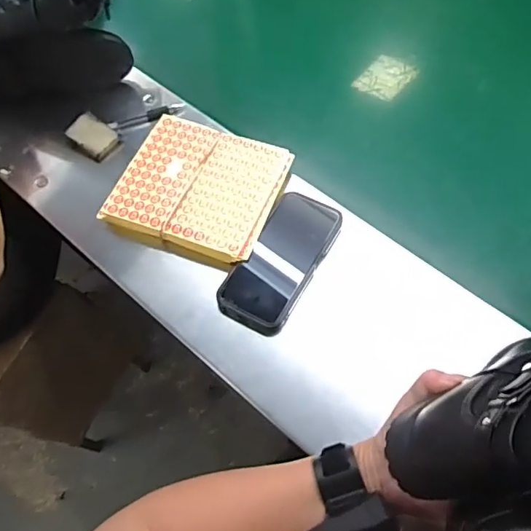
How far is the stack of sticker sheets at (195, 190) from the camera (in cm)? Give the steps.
Edge pixels: (129, 162), (270, 212)
Physical size across the line of sight ~ 17.9 cm
Size in pixels = sqrt((270 - 129)**2 + (212 - 162)**2) = 150 px
Focal length ~ 510 px
Depth = focal length * physical size / size in pixels = 510 * 17.9 / 150 = 60.9 cm
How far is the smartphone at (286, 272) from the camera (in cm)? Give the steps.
Edge pixels: (316, 201), (241, 324)
Physical size across the line of sight ~ 16.2 cm
Size in pixels = sqrt((316 - 241)**2 + (324 - 201)**2) = 144 px
Depth = focal length * physical size / size in pixels = 510 * 16.2 / 144 = 57.4 cm
